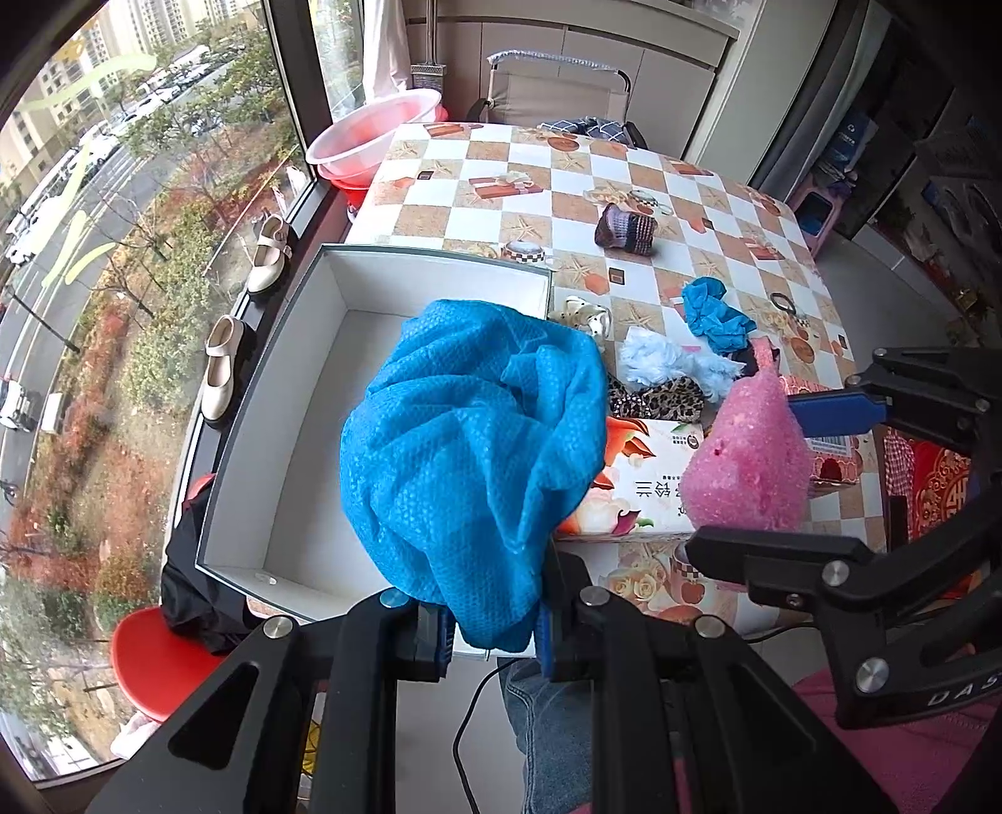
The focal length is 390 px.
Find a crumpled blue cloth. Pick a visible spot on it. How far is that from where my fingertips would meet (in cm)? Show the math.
Where the fingertips would meet: pixel (490, 527), depth ≈ 13.1 cm
Crumpled blue cloth: pixel (470, 451), depth ≈ 7.2 cm
Forward = object depth - fingertip depth = 7.2 - 13.1 = -5.9 cm
Right of the fingertips ≈ -0.4 cm
Down from the fingertips ≈ -3.0 cm
Straight-line distance = √(forward² + right² + down²) = √((-5.9)² + (-0.4)² + (-3.0)²) = 6.6 cm
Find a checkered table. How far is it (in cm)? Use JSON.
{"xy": [564, 188], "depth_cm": 47.1}
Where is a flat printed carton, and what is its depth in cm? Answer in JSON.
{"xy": [639, 483], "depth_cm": 26.6}
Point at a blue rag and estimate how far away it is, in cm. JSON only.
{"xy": [714, 314], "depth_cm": 37.7}
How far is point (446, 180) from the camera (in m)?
0.462
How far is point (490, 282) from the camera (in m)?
0.312
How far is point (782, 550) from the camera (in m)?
0.070
